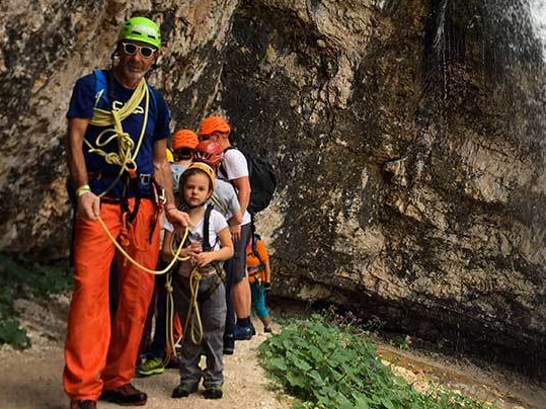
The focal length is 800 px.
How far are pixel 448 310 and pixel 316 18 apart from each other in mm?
4725

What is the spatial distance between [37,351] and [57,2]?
2.49 m

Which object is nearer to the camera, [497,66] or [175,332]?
[175,332]

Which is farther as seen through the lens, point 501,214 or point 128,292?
point 501,214

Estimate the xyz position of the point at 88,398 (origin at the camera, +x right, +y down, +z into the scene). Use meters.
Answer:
(-0.95, 1.00, 4.16)

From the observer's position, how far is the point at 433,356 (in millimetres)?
11856

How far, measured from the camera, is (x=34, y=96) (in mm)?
6098

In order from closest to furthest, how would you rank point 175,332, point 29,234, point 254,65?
1. point 175,332
2. point 29,234
3. point 254,65

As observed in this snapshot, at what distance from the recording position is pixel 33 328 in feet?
19.9

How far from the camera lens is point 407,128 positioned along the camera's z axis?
35.0 ft

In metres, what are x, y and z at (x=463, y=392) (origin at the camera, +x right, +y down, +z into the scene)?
(2.42, 2.39, 10.12)

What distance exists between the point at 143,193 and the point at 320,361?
233 centimetres

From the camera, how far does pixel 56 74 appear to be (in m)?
6.19

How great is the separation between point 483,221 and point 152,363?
718 cm

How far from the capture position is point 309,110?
396 inches

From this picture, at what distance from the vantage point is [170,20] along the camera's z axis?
7.51m

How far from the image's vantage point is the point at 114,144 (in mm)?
4388

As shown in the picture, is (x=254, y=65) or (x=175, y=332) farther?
(x=254, y=65)

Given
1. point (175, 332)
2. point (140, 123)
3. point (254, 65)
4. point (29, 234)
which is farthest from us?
point (254, 65)

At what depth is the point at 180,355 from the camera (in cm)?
498

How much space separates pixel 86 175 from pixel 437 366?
315 inches

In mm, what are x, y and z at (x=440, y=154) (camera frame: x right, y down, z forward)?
(2302, -690, 10997)

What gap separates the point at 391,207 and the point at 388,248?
621 millimetres
